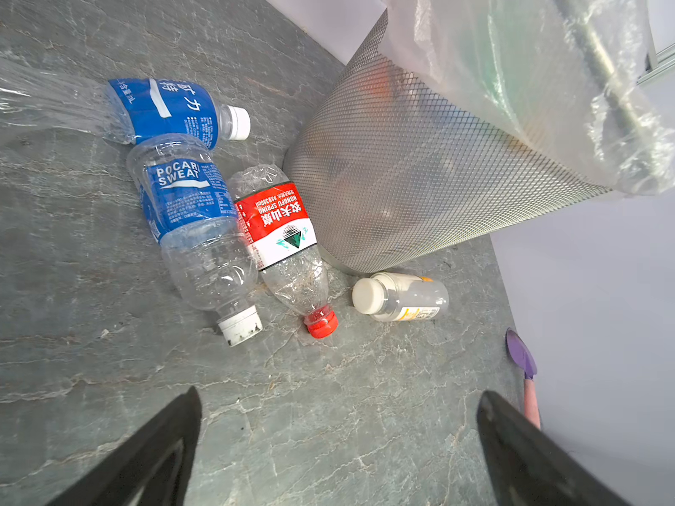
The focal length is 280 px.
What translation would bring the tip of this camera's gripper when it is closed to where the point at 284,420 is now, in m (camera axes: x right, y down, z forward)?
(-0.047, 0.095, 0.168)

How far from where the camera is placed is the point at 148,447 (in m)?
0.070

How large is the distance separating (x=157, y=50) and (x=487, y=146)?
34.4 centimetres

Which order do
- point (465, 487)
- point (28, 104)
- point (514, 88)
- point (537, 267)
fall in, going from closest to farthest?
point (514, 88), point (28, 104), point (465, 487), point (537, 267)

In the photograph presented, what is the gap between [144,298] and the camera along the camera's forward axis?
222 millimetres

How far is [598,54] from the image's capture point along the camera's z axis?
135 mm

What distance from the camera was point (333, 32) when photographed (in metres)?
0.544

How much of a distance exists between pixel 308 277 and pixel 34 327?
193 millimetres

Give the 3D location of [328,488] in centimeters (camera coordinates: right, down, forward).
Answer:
(-0.9, 20.7, 26.9)

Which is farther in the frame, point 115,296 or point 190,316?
point 190,316

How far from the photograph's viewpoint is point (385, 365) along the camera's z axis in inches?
14.52

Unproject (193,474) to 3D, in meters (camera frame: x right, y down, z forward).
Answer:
(-0.106, 0.152, 0.208)

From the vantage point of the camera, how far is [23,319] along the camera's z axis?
177mm

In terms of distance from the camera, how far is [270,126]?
0.374 meters

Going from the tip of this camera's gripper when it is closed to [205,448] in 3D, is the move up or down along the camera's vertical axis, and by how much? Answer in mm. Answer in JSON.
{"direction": "down", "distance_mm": 90}

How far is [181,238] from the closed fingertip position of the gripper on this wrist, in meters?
0.172

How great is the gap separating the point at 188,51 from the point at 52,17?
4.59 inches

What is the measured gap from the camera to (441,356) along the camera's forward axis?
45.4cm

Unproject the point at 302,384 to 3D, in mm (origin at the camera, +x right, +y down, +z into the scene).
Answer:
(-35, 123, 286)

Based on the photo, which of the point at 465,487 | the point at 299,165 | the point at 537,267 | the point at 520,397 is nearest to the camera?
the point at 299,165

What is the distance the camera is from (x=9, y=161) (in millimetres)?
195

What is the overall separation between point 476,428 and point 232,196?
47.7 centimetres

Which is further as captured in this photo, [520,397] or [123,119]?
[520,397]

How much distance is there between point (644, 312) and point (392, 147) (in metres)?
0.714

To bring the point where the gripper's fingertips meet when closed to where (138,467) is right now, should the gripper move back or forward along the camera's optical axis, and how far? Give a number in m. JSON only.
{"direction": "back", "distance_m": 0.028}

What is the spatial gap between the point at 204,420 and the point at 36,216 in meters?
0.184
